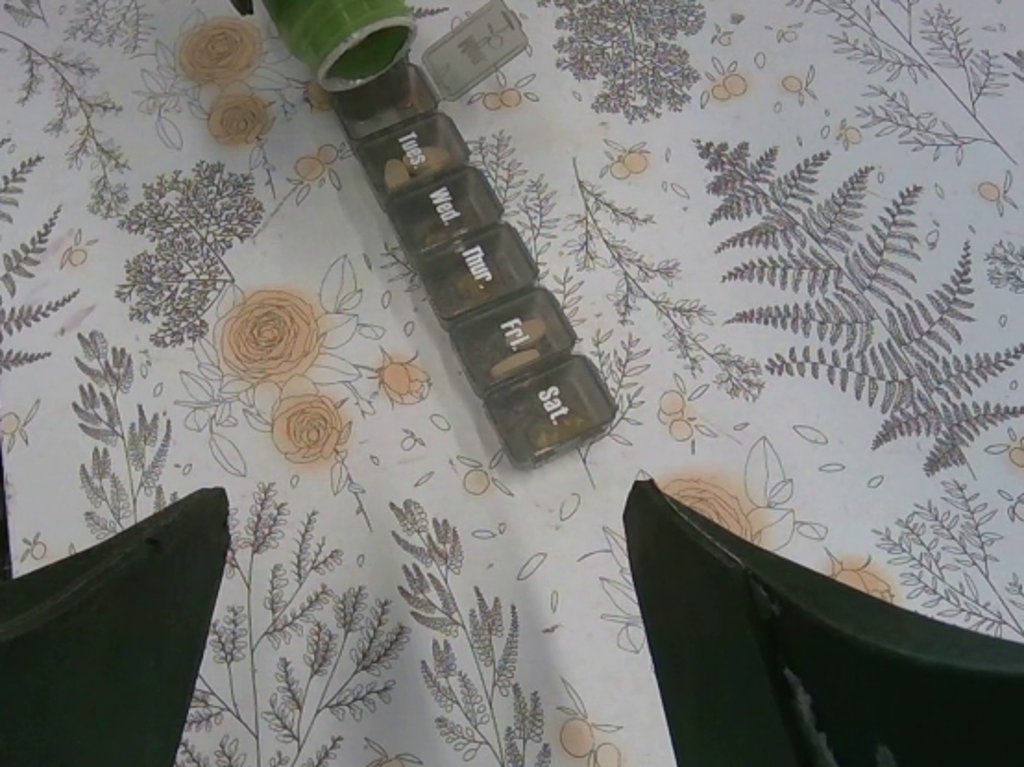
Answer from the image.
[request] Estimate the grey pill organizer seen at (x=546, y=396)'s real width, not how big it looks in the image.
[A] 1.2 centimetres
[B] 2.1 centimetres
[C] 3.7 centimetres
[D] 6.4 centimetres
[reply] C
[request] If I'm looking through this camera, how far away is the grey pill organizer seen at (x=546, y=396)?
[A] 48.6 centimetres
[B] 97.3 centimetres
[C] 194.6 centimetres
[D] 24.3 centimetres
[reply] D
